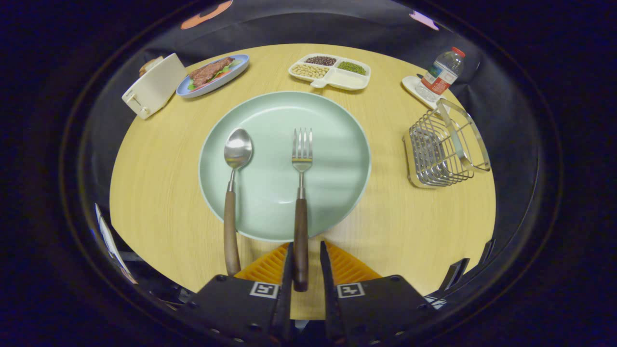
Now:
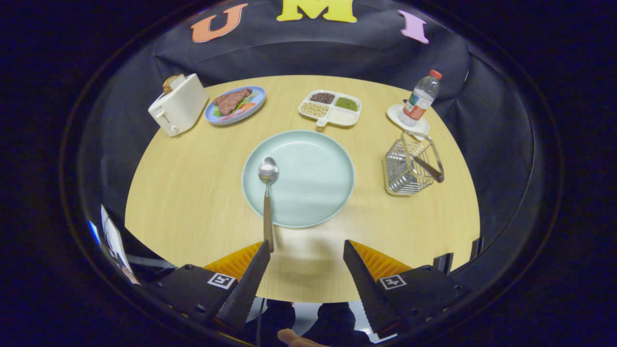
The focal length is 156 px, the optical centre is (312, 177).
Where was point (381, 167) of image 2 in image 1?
[402, 146]
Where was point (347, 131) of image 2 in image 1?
[355, 96]
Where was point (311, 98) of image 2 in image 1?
[306, 61]
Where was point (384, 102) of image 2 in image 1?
[397, 73]
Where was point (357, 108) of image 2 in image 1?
[366, 73]
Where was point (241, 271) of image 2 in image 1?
on the gripper
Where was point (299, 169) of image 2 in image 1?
[283, 145]
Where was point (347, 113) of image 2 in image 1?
[354, 77]
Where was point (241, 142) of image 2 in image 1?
[212, 113]
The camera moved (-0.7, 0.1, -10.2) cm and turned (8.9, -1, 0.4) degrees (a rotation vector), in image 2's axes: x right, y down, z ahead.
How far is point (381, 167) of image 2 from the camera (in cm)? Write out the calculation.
Same point in image 1: (402, 146)
Lens distortion: too large to triangulate
Estimated depth ~ 30.9 cm
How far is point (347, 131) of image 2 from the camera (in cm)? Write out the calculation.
Same point in image 1: (355, 96)
Lens distortion: too large to triangulate
Estimated depth ~ 36.2 cm
